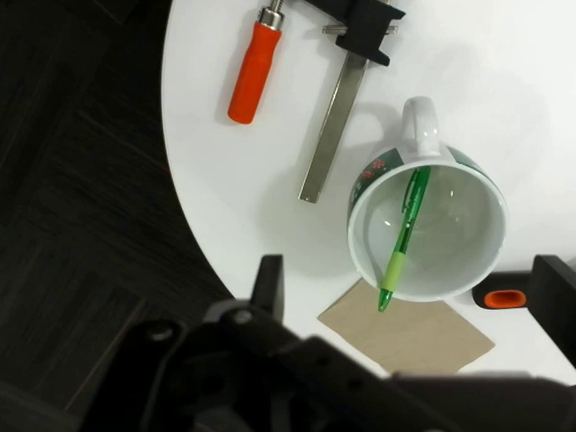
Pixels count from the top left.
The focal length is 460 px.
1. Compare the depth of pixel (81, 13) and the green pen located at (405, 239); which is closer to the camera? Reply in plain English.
The green pen located at (405, 239) is in front.
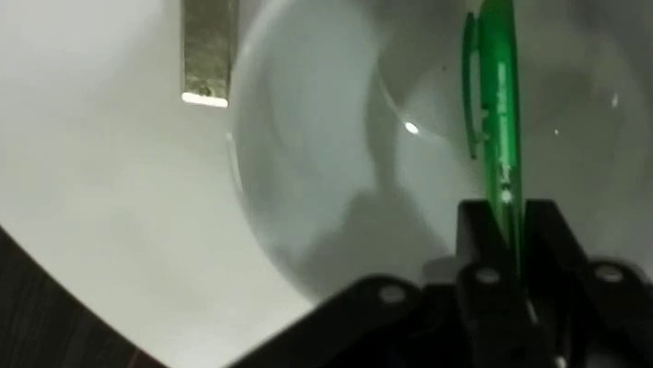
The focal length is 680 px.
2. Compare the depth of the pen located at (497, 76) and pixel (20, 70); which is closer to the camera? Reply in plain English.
The pen located at (497, 76) is in front.
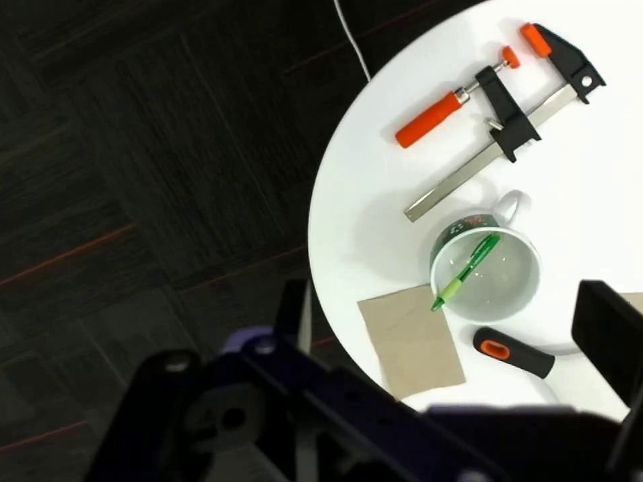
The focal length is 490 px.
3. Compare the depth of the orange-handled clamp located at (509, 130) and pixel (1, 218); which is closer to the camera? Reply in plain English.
The orange-handled clamp located at (509, 130) is in front.
